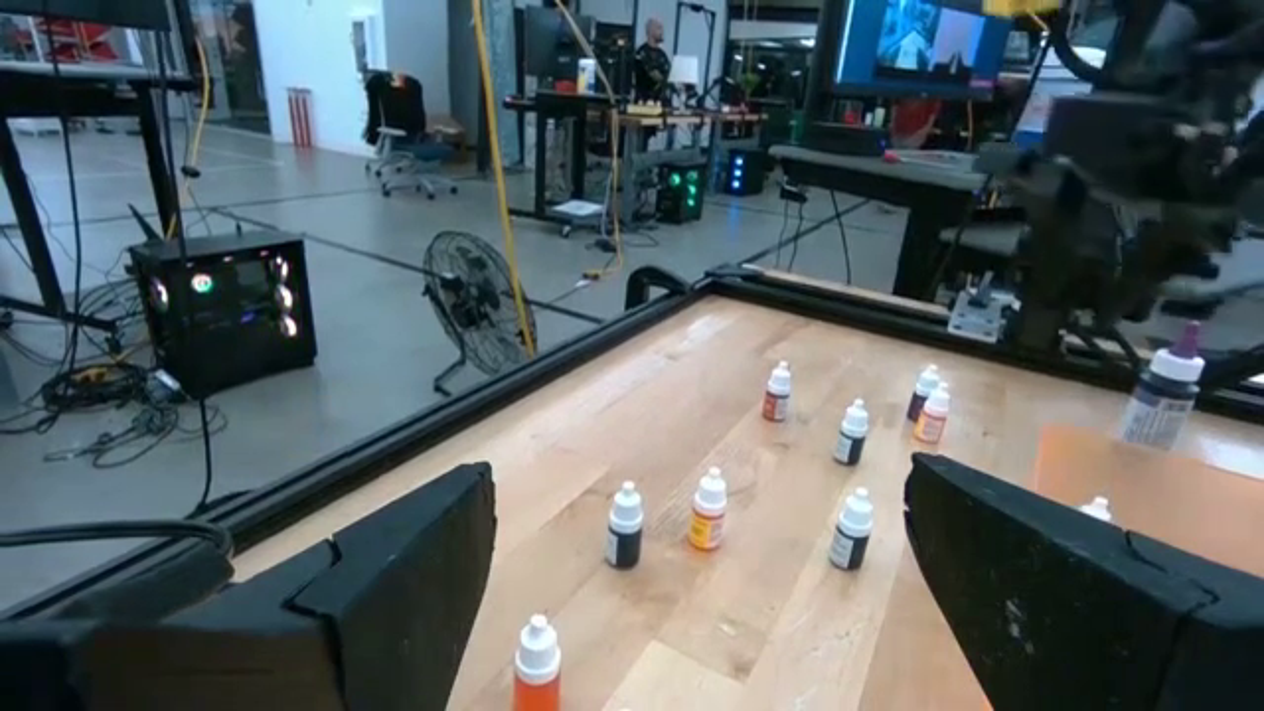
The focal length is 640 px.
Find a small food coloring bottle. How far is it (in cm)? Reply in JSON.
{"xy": [713, 490], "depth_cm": 36.2}
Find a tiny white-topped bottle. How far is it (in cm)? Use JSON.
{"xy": [854, 427], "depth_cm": 45.9}
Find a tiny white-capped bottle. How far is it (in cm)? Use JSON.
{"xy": [854, 530], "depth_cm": 35.5}
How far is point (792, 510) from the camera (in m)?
0.41
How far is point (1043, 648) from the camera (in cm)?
7.4
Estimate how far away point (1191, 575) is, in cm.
6.3
